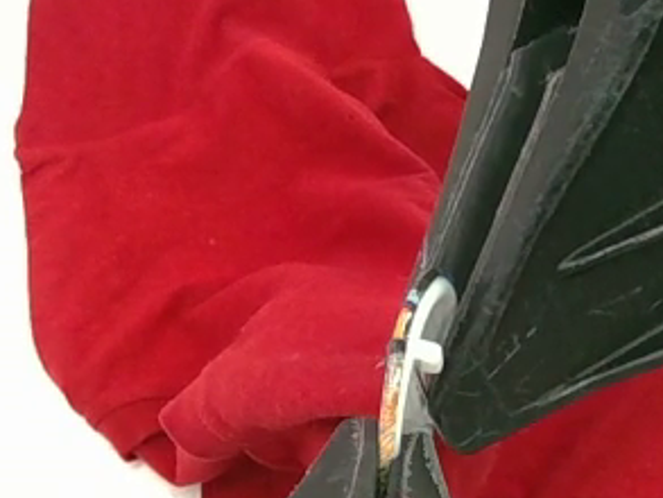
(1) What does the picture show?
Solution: Black gripper parts and a small white item with a patterned, orange-tinged edge are seen over a wrinkled red garment on a white surface.
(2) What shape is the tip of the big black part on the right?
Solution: Tapered with a rounded end
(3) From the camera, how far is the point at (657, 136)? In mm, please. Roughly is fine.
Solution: 136
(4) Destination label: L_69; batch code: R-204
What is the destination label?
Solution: The destination label is L_69.
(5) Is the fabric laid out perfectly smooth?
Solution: No, it's wrinkled.
